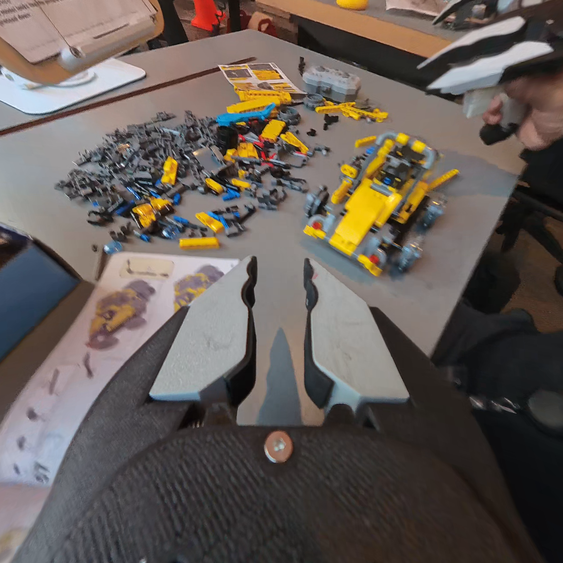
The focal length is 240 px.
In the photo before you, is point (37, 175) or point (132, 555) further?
point (37, 175)

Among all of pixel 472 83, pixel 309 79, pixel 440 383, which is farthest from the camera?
pixel 309 79

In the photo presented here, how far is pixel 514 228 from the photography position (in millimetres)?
1058

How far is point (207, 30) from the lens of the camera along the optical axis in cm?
261.3

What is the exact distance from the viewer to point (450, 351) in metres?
0.315

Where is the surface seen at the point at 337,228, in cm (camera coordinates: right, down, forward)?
(5.5, -5.1, 22.9)

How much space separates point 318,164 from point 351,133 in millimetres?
114

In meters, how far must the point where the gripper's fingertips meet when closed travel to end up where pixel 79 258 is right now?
0.215

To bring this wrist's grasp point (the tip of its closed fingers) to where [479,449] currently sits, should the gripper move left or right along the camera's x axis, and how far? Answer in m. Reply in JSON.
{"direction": "right", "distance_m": 0.045}

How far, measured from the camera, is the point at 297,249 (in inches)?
10.17

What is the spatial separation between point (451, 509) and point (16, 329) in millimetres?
273

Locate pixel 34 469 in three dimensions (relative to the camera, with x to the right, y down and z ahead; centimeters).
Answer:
(-14.8, 11.3, 14.2)

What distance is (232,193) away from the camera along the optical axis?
0.961ft

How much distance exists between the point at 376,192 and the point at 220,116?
11.87 inches

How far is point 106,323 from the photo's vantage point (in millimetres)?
198

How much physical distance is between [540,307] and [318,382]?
1.488m

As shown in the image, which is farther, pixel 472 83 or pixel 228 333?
pixel 472 83

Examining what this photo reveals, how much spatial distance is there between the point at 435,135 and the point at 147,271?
19.88 inches

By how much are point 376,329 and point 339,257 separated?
0.180 metres

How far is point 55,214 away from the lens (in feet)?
0.854

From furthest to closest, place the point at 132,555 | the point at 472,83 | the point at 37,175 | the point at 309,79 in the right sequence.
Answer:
the point at 309,79, the point at 37,175, the point at 472,83, the point at 132,555

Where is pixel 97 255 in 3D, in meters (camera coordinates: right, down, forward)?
(-0.181, -0.026, 0.232)

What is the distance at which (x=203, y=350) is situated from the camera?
7.6cm

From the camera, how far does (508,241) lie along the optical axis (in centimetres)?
106.9

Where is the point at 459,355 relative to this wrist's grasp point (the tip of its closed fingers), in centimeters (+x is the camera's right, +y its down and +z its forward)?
(23.0, 11.1, 15.3)

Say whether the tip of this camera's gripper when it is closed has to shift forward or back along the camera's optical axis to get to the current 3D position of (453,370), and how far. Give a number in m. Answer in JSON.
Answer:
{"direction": "forward", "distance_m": 0.137}
